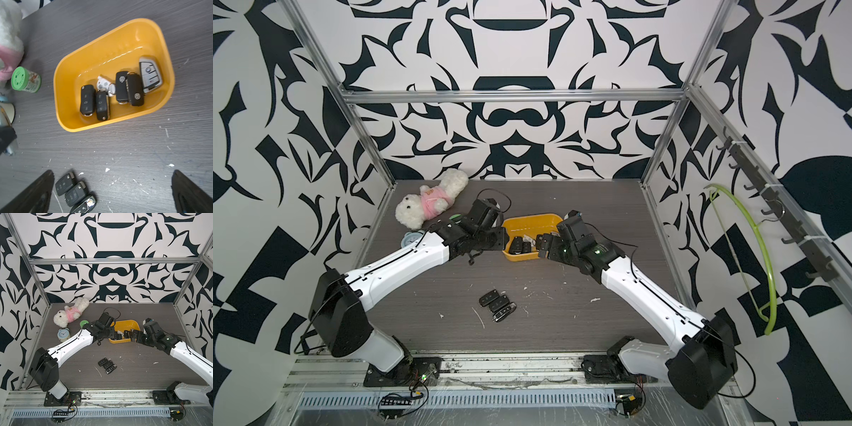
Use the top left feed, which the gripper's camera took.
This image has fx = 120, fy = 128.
**Question:** Say how far the tool tip is from the green jar at x=25, y=79.
**Answer:** 39.5 centimetres away.

